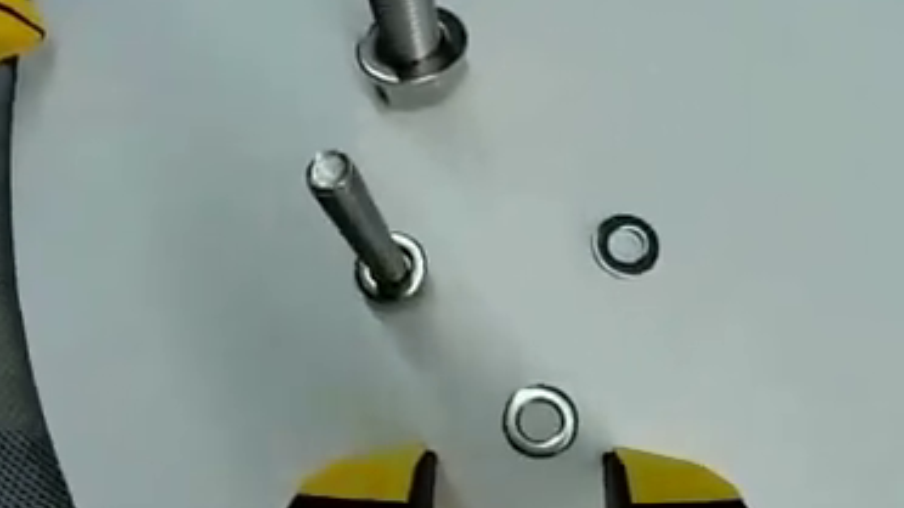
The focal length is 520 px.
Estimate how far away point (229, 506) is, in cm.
11.8
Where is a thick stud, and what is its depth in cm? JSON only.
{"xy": [404, 3], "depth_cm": 13.5}
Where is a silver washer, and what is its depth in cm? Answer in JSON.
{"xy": [540, 421], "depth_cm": 12.9}
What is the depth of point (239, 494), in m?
0.120
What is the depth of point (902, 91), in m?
0.173
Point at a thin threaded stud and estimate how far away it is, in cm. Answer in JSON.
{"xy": [356, 227], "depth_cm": 10.5}
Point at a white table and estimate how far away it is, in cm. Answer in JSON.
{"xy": [832, 13], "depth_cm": 19.1}
